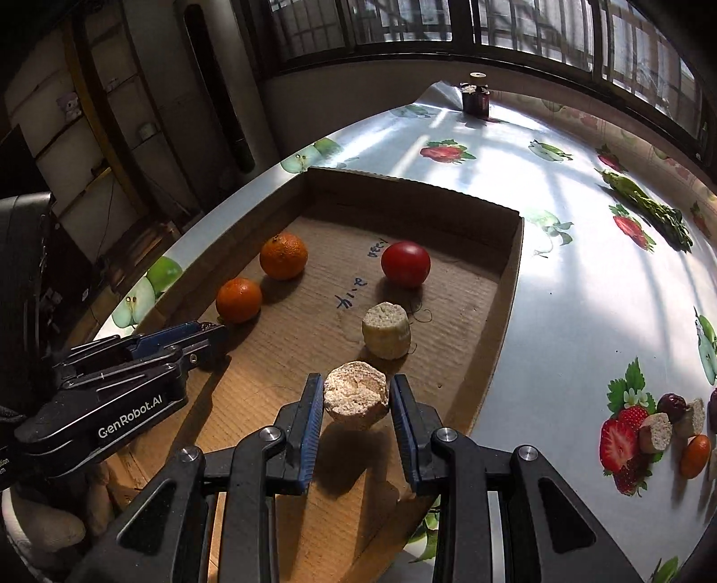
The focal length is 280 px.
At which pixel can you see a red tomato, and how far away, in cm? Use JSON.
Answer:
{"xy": [406, 263], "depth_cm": 16.4}

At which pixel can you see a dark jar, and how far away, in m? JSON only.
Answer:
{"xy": [476, 100], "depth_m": 0.383}

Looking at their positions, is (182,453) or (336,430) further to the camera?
(336,430)

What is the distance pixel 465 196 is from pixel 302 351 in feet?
0.515

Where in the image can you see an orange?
(695,455)

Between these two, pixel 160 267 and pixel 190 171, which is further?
pixel 190 171

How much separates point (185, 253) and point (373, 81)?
4.505 feet

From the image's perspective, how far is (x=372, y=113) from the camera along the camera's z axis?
1191mm

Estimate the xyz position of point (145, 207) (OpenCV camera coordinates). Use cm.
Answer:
(-140.1, -68.6, 136.0)

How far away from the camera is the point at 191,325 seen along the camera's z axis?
171 millimetres

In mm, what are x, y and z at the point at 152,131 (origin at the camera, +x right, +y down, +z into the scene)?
(-1261, -1111, 1090)

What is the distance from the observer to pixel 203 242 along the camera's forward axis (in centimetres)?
24.1

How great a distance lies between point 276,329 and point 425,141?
1.126 ft

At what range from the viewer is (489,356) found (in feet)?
0.392

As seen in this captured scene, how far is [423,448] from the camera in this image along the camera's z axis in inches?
2.83

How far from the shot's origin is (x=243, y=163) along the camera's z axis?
5.075 feet

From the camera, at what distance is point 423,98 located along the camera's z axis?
435 millimetres

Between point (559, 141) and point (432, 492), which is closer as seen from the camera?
point (432, 492)

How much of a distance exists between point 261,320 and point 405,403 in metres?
0.126

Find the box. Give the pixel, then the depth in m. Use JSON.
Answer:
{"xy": [511, 278], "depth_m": 0.139}

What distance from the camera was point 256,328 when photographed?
181 mm
